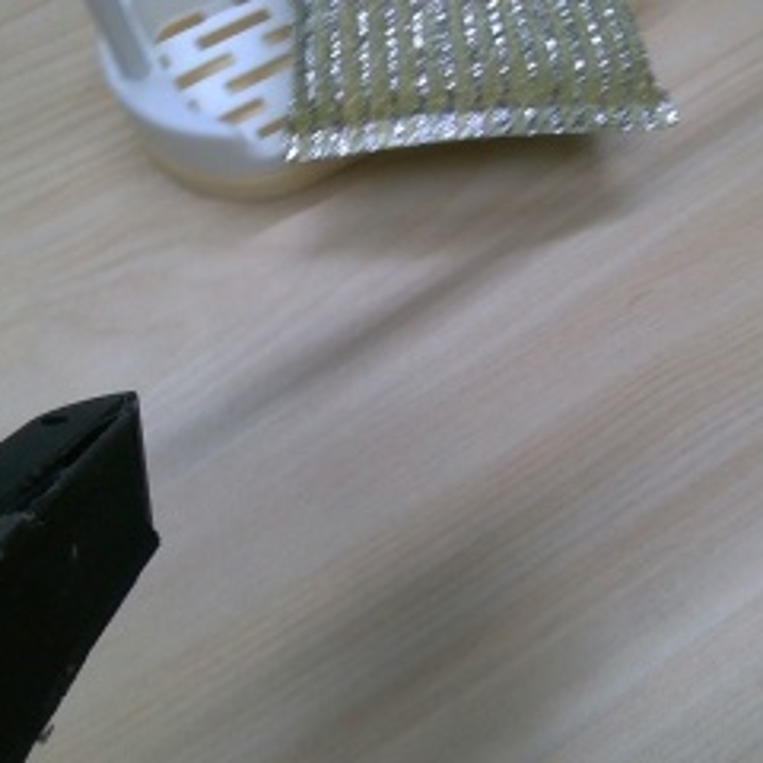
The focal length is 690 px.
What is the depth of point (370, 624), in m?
0.153
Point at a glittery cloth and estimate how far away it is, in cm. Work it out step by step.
Pixel: (421, 71)
Endpoints: (294, 79), (653, 79)
Apparent span = 653 − 294 = 359 px
Physical span ≈ 9.0 cm
Depth = focal length × physical span / apparent span = 690 × 9.0 / 359 = 17.3 cm
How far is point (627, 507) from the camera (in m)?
0.161
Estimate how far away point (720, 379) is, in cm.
17.1
